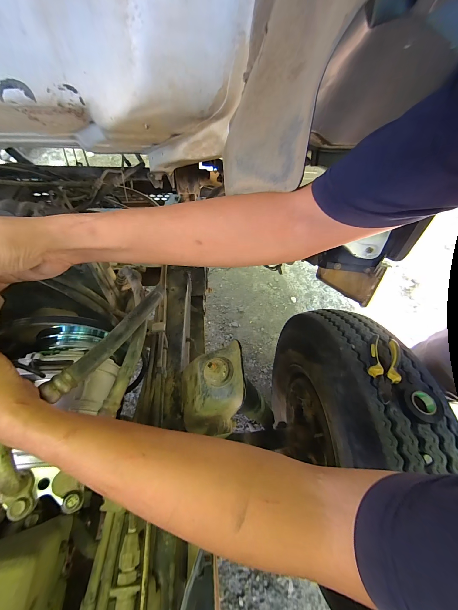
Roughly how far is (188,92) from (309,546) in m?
0.56

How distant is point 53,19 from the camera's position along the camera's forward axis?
367 mm

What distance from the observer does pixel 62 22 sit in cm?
36.9

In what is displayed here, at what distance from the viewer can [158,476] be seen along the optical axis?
0.18 metres

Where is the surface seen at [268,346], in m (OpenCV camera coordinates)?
(0.220, 0.231, 1.320)

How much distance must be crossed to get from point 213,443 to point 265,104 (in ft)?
1.20

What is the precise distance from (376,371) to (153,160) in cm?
73.3

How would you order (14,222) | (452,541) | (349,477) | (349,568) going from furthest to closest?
(14,222) > (349,477) > (349,568) > (452,541)

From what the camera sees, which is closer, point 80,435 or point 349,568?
point 349,568

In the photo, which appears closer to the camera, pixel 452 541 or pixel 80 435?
pixel 452 541

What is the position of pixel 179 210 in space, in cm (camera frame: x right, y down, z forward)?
(-5.5, -10.3, 26.0)

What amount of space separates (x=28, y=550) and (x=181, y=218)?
15.41 inches

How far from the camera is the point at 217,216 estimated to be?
262 millimetres

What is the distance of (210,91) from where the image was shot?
37.3 cm

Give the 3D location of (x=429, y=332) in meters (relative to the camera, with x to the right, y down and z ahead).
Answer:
(1.148, 0.161, 1.368)

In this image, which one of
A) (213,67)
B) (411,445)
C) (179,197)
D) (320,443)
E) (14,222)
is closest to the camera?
(14,222)

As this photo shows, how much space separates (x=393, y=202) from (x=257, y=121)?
18.8 cm

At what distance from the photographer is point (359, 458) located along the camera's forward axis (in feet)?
1.41

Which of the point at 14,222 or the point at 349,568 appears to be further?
the point at 14,222

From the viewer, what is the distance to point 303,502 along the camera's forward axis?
17.9 cm

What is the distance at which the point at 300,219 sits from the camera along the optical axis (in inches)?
10.47

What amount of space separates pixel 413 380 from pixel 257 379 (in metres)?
0.82

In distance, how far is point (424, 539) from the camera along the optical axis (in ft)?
0.44
